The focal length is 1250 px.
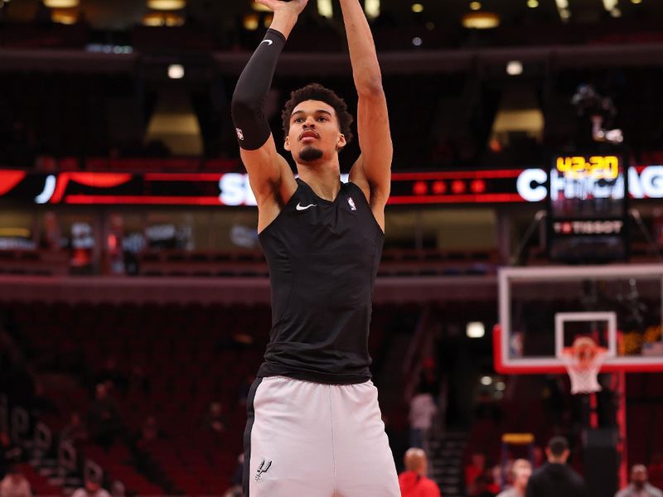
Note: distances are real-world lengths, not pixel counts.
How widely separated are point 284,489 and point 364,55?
1.45 m

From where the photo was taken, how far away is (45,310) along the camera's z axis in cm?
2623

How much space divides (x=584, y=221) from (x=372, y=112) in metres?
10.5

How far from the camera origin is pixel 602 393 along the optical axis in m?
14.3

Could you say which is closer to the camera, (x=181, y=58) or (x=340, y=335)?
(x=340, y=335)

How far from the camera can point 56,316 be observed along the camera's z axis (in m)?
26.2

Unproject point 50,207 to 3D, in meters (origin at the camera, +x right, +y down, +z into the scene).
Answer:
(-5.96, -0.87, 26.61)

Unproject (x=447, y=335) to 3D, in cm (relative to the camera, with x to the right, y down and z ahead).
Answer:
(269, 203, 2911)

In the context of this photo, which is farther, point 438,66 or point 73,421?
point 438,66

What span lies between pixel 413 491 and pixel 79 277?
59.3 feet

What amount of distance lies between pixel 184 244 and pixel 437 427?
9283 millimetres

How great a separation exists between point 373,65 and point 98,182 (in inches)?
905

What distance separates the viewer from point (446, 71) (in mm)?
30031

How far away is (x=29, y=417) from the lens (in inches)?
837

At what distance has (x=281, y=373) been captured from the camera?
3.92 m

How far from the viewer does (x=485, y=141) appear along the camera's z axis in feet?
102

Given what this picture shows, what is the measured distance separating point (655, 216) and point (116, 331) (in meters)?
11.9

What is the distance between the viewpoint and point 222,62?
29156 millimetres

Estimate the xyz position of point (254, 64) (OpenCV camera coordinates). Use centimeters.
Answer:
(-25, -59, 398)

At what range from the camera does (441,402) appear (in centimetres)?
2330

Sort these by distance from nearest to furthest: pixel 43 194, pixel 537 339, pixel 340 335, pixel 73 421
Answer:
pixel 340 335, pixel 537 339, pixel 73 421, pixel 43 194

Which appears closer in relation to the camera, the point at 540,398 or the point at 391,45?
the point at 540,398

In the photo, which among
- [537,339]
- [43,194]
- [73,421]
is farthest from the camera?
[43,194]
